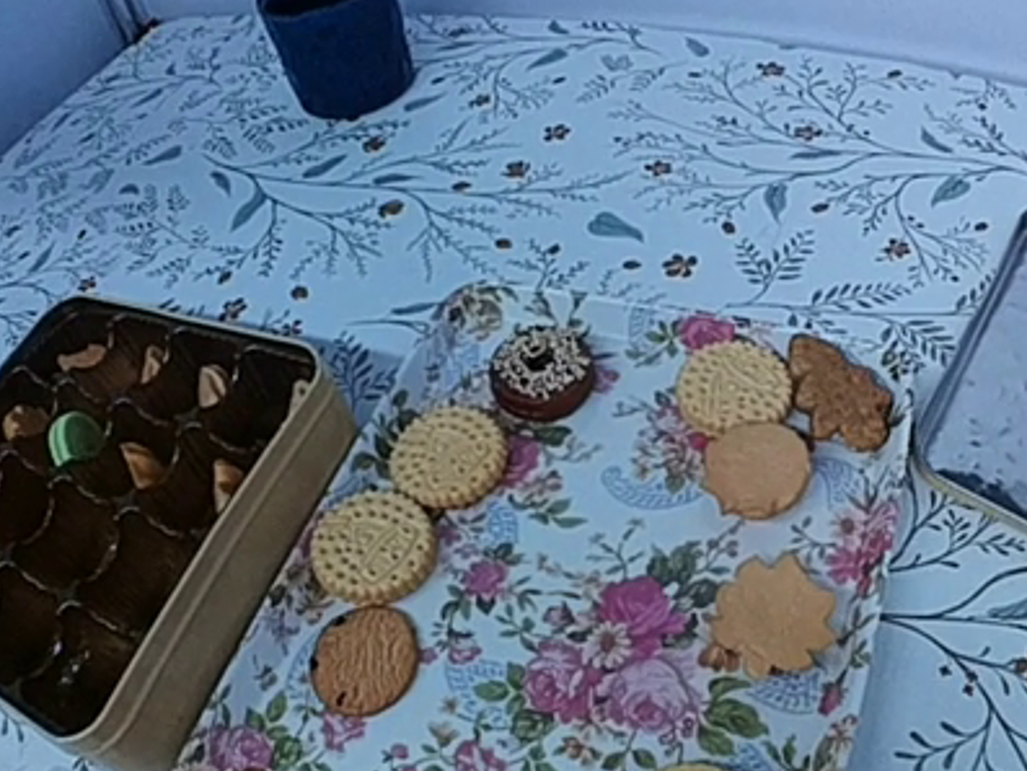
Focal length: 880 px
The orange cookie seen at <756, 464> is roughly four centimetres across.
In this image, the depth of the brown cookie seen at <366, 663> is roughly thirty centimetres.
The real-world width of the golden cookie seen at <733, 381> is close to five centimetres.
